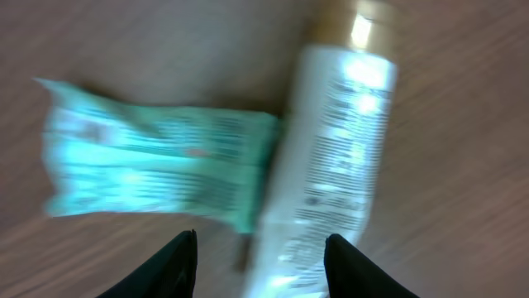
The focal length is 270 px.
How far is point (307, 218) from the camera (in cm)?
16.4
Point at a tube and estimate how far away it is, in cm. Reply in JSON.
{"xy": [320, 190], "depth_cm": 16.3}
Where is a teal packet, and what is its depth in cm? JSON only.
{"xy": [138, 158], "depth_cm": 18.2}
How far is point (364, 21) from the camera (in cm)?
16.8
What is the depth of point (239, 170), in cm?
18.4
